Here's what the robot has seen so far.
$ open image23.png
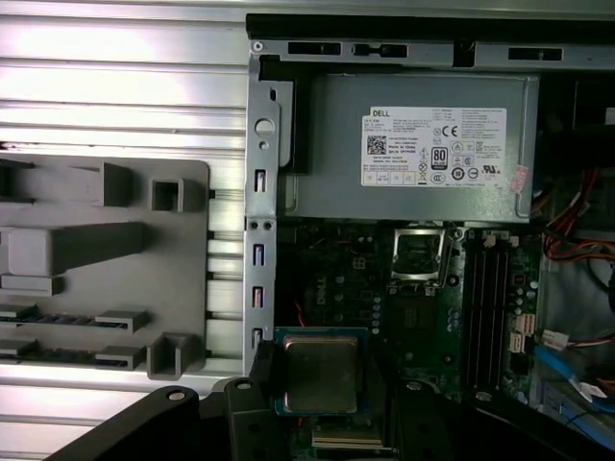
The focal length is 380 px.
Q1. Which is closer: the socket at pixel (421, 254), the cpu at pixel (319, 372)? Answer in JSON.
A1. {"answer": "cpu"}

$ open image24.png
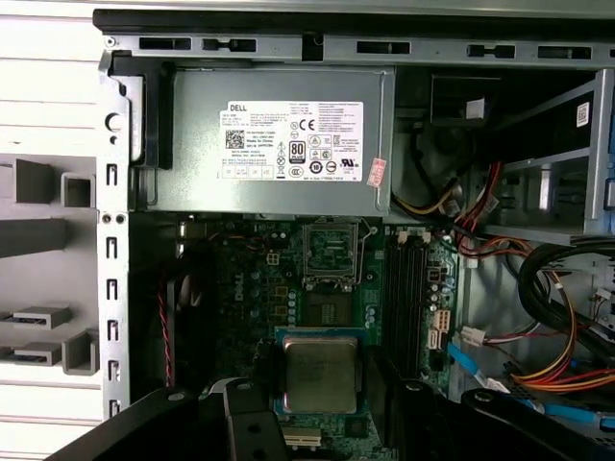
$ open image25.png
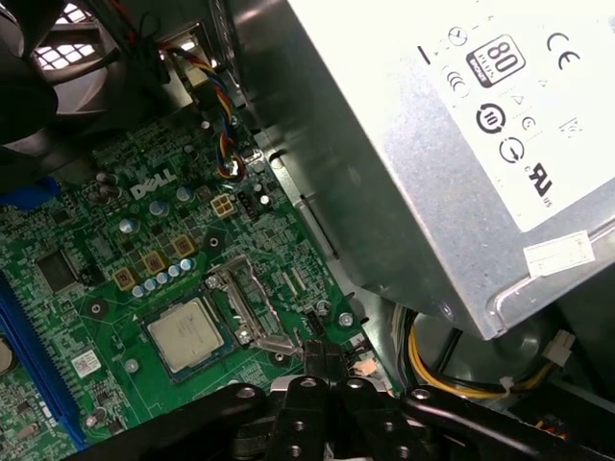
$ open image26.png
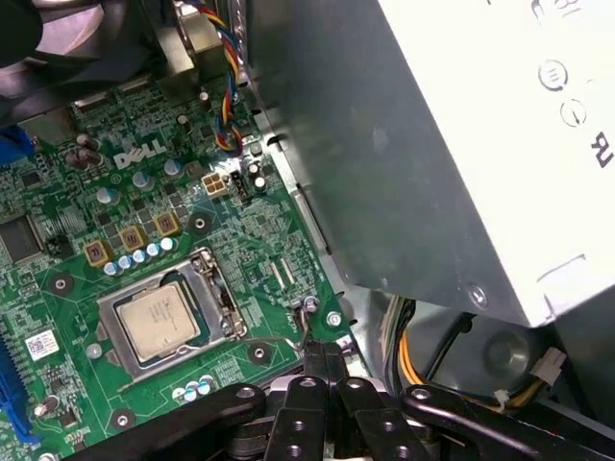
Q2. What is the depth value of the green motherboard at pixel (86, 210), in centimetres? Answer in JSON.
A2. {"answer_cm": 19.5}

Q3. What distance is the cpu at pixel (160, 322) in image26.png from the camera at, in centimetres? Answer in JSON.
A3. {"answer_cm": 19.0}

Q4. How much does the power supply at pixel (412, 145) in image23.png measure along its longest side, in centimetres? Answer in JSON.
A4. {"answer_cm": 12.1}

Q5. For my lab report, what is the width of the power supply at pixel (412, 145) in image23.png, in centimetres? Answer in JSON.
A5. {"answer_cm": 7.9}

